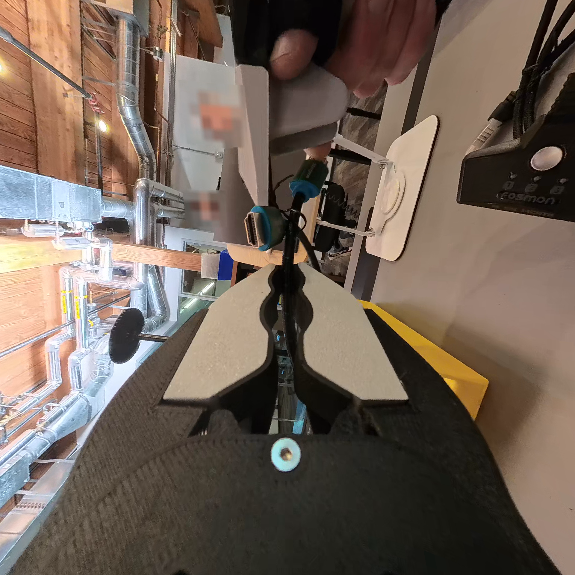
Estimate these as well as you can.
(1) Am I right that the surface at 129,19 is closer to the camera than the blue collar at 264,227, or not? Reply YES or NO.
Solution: NO
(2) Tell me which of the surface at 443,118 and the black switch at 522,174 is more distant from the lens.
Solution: surface at 443,118
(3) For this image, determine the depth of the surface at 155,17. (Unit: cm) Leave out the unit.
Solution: 315.6
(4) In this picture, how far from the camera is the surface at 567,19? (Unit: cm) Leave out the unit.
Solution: 18.5
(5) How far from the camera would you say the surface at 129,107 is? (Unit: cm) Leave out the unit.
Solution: 268.2
